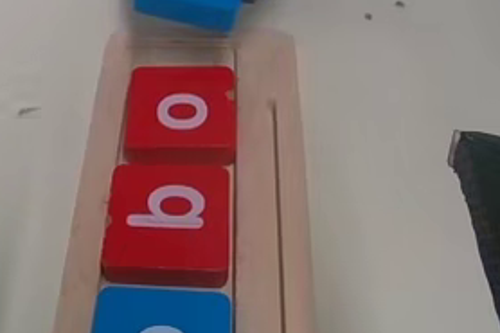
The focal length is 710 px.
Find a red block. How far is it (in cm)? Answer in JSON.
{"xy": [169, 216], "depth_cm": 17.5}
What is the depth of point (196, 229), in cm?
17.2
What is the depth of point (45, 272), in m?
0.179
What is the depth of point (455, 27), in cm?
23.2
